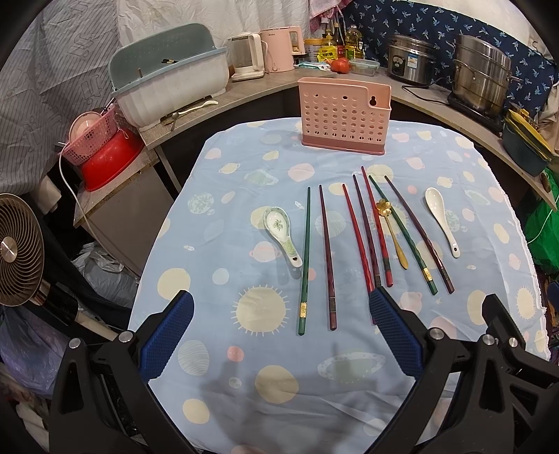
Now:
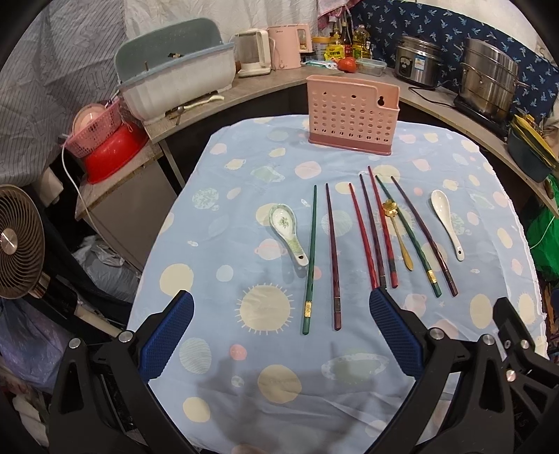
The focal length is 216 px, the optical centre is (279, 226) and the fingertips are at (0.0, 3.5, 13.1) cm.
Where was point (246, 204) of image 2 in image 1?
[241, 208]
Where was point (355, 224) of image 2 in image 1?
[348, 224]
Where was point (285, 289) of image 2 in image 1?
[280, 291]
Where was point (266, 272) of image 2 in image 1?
[261, 275]
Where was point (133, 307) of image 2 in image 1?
[132, 312]
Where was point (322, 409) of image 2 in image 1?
[319, 408]
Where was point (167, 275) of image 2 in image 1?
[164, 279]
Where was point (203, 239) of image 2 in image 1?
[199, 243]
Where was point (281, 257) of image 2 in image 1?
[276, 259]
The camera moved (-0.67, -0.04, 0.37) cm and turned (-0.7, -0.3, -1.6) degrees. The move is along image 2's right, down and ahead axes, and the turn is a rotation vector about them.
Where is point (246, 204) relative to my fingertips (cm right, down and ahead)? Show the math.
Match in image 1: (241, 208)
Lens distortion: small
Without the rotation = (241, 208) rotated by (0.7, 0.3, 1.6) degrees = (243, 204)
Parallax in x = 243 - 246 = -3 px, too small to triangulate
Depth by eye ~ 35.4 cm
Right of the camera = (x - centre x) * depth / focal length = (246 - 279) * 35.4 / 216 = -5.4 cm
Down from the camera = (y - centre y) * depth / focal length = (204 - 226) * 35.4 / 216 = -3.6 cm
Offset = (right, down, depth) - fingertips = (-5.4, -3.6, 35.4) - (0.0, 3.5, 13.1) = (-5.4, -7.1, 22.3) cm
If I closed now, would that point be between the fingertips? no
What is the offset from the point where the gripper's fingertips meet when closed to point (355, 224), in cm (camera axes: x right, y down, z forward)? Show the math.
Match in image 1: (348, 224)
Lens distortion: small
Without the rotation = (348, 224) rotated by (0.7, 0.3, 1.6) degrees = (349, 223)
Parallax in x = 349 - 355 = -6 px, too small to triangulate
Depth by eye ~ 30.8 cm
Right of the camera ~ 11.3 cm
Down from the camera ~ -0.3 cm
Offset = (right, down, depth) - fingertips = (11.3, -0.3, 30.8) - (0.0, 3.5, 13.1) = (11.3, -3.8, 17.7) cm
If I closed now, would that point be between the fingertips? no
